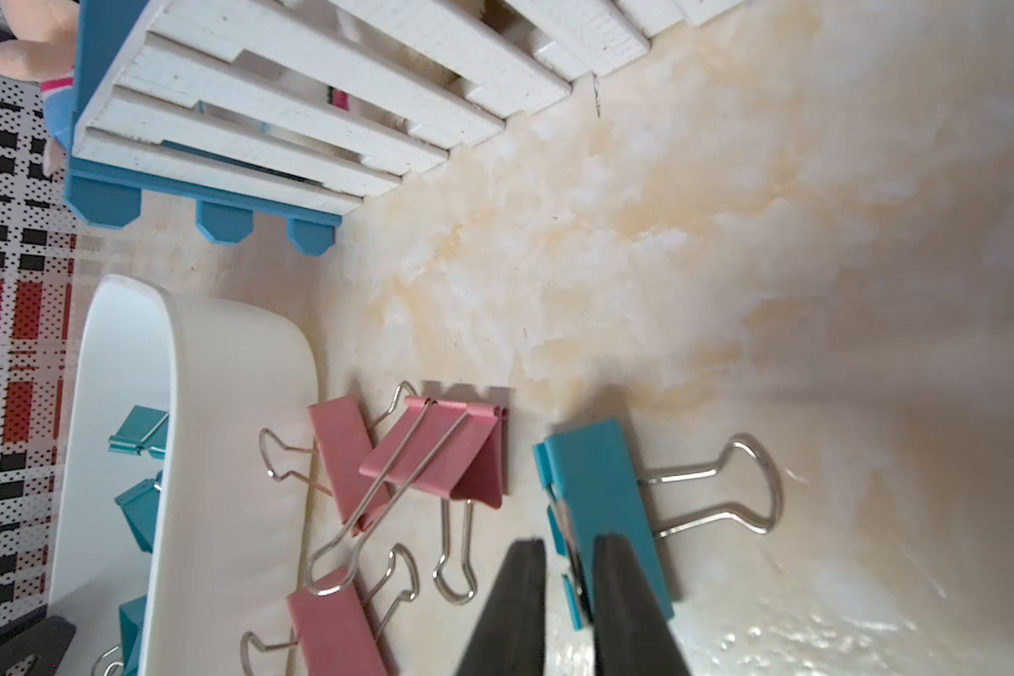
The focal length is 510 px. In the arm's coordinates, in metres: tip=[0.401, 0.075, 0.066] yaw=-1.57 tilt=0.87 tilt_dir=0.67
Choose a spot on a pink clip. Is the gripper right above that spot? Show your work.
Pink clip: pixel (464, 471)
Going straight down, the gripper lands at: (685, 518)
Offset right in the picture ≈ -0.069 m
Offset up in the picture ≈ 0.008 m
Picture right, in the arm's axes = (cos(yaw), sin(yaw)) = (cos(-1.57), sin(-1.57)) = (0.001, -1.000)
Picture up, in the arm's axes = (-sin(yaw), cos(yaw)) = (1.000, 0.001)
Move = offset right × picture right + offset up × picture up = -0.069 × (0.001, -1.000) + 0.008 × (1.000, 0.001) = (0.008, 0.069) m
Target = tip + move = (0.401, 0.075) + (0.008, 0.069) = (0.409, 0.144) m
Length of the move = √(0.008² + 0.069²) = 0.069 m
Lined up (within 0.02 m)? 0.069 ≥ 0.02, so no
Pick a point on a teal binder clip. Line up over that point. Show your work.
Teal binder clip: pixel (590, 480)
Going straight down, the gripper lands at: (685, 518)
Offset right in the picture ≈ -0.019 m
Offset up in the picture ≈ 0.010 m
Picture right, in the arm's axes = (cos(yaw), sin(yaw)) = (cos(-1.57), sin(-1.57)) = (0.001, -1.000)
Picture up, in the arm's axes = (-sin(yaw), cos(yaw)) = (1.000, 0.001)
Move = offset right × picture right + offset up × picture up = -0.019 × (0.001, -1.000) + 0.010 × (1.000, 0.001) = (0.010, 0.019) m
Target = tip + move = (0.401, 0.075) + (0.010, 0.019) = (0.411, 0.094) m
Length of the move = √(0.010² + 0.019²) = 0.021 m
Lined up already (within 0.02 m)? 0.021 ≥ 0.02, so no
